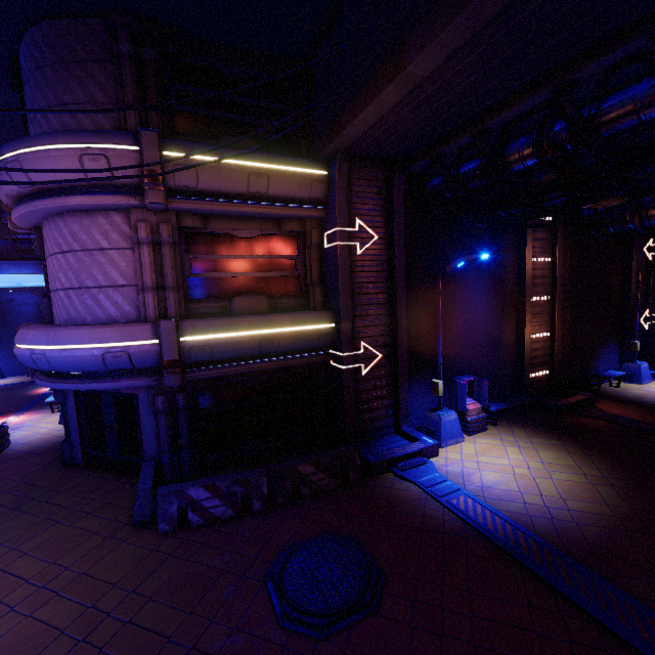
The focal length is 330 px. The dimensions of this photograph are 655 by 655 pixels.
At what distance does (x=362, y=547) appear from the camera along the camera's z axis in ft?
22.0

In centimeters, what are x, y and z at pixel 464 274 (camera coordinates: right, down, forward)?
(531, -205, 1272)

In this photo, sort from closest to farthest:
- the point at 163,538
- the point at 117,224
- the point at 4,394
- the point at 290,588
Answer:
the point at 290,588
the point at 163,538
the point at 117,224
the point at 4,394

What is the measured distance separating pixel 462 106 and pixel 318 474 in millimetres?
9605

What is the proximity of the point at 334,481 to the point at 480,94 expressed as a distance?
32.2 feet

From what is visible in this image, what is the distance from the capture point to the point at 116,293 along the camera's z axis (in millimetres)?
8922

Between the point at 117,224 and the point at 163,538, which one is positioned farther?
the point at 117,224

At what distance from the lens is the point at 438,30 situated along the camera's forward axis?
5.29m

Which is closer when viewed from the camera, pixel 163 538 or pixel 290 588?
pixel 290 588

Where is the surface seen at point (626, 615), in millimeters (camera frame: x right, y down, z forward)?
(4606, 4433, 5039)

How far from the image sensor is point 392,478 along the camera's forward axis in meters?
9.16

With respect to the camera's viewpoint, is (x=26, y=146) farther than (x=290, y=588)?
Yes

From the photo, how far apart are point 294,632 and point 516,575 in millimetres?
4018

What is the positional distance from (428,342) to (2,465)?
15.3 meters

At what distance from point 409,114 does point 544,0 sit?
3.16m

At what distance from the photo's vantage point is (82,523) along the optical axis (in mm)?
7902

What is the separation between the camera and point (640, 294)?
18.2 meters

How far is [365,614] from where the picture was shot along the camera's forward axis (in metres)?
5.29

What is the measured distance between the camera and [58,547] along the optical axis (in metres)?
7.16

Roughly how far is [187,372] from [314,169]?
6976mm

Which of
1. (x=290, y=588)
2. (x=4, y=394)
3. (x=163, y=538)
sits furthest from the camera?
(x=4, y=394)

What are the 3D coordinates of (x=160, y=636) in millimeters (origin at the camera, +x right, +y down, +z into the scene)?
(-2629, 4847, 5145)

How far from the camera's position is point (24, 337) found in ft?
28.6
